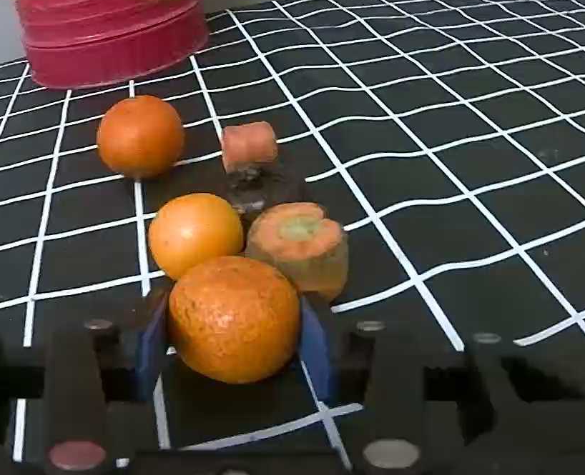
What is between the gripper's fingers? A round orange fruit
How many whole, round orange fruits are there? Three
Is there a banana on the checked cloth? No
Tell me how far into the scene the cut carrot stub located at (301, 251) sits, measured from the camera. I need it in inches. 6.8
